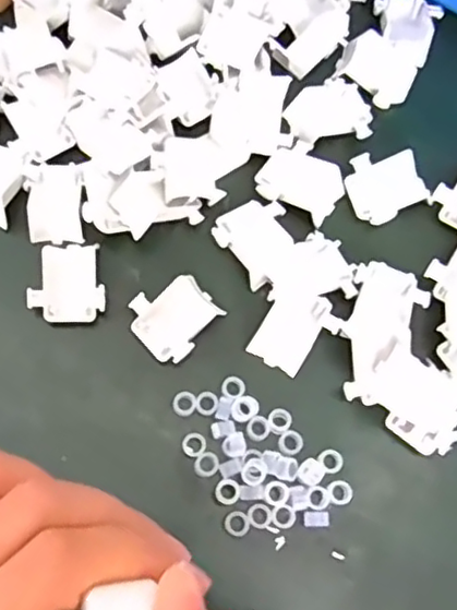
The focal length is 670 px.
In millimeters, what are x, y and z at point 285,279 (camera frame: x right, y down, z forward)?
(22, -10, 272)

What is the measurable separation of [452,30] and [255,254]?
0.15 meters

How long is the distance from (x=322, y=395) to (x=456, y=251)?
81 mm

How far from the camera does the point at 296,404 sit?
0.853 ft

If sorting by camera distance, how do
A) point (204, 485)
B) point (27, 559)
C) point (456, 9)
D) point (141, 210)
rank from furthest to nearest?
point (456, 9)
point (141, 210)
point (204, 485)
point (27, 559)

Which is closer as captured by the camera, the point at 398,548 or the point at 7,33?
the point at 398,548

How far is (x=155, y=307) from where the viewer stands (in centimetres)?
26.1

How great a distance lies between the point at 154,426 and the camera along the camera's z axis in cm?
25.6

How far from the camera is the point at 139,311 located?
261 millimetres

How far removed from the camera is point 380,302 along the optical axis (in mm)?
268

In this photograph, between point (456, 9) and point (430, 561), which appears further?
point (456, 9)

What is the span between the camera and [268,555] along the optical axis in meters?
0.24

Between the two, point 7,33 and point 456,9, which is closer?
point 7,33

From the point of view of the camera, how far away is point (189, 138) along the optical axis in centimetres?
28.8

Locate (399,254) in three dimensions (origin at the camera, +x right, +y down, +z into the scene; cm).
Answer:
(6.9, -2.0, 28.1)

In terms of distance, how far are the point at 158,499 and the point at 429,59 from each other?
225 mm

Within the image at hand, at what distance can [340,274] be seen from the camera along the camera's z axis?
275 mm

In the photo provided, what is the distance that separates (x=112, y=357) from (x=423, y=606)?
0.478ft

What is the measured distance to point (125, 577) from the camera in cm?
16.7

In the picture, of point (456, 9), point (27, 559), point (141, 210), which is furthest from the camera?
point (456, 9)

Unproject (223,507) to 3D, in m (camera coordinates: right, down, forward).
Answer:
(-0.002, 0.074, 0.246)

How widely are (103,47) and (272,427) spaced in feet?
0.55

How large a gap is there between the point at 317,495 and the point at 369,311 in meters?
0.07
